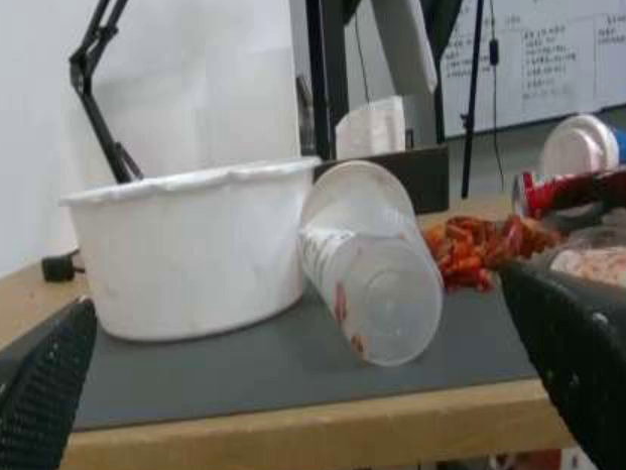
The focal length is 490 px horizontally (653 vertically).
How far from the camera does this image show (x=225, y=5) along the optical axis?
0.834 meters

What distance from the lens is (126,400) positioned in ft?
0.891

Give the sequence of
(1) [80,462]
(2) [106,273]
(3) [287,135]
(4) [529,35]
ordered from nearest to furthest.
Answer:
(1) [80,462] < (2) [106,273] < (3) [287,135] < (4) [529,35]

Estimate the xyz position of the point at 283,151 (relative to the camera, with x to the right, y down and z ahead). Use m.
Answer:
(-0.051, -0.104, 0.829)

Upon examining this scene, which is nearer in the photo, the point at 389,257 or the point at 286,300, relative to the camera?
the point at 389,257

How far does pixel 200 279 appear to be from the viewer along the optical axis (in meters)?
0.341

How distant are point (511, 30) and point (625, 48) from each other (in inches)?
22.79

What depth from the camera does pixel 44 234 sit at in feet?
2.808

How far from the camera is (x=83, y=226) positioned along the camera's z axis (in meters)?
0.348

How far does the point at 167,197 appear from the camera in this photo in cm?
32.2

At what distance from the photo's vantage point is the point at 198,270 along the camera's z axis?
13.36 inches

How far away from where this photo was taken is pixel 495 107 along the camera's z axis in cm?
268.5

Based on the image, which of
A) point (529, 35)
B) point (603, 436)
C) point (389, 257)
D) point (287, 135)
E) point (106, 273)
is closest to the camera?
point (603, 436)

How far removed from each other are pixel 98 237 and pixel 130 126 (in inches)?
21.72

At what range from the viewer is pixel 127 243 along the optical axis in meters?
0.332

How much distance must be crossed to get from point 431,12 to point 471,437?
1.296 metres

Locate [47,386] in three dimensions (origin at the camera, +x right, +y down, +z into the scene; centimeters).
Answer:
(-5.0, 2.2, 8.7)

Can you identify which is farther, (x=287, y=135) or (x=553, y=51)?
(x=553, y=51)

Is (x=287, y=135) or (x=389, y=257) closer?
(x=389, y=257)

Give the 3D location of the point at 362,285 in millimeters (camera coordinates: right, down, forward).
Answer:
(26, 21, 273)

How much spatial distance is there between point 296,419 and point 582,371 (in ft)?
0.532

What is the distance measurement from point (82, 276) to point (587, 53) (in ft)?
9.080

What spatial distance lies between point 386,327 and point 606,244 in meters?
0.193
